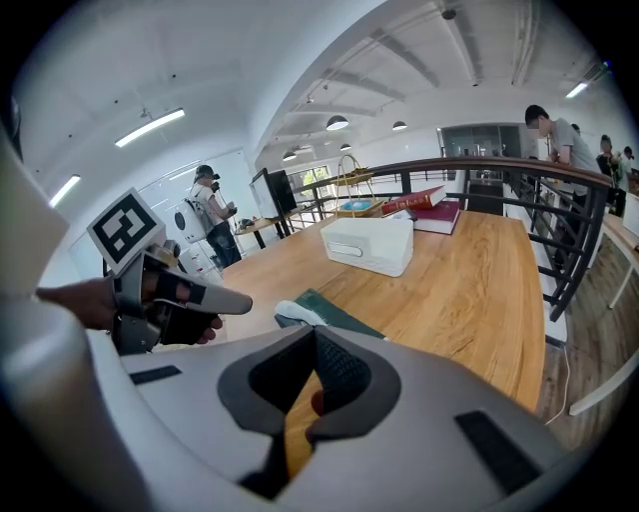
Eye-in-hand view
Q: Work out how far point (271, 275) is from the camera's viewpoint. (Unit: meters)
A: Approx. 0.52 meters.
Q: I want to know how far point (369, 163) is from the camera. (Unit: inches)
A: Approx. 229 inches.
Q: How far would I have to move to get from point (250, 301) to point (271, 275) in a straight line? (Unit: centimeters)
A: Approx. 36 centimeters.
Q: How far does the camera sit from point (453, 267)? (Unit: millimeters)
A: Approx. 295 millimeters.
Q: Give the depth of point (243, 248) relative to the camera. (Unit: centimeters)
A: Approx. 348 centimeters.
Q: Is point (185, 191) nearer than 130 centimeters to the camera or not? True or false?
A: False.
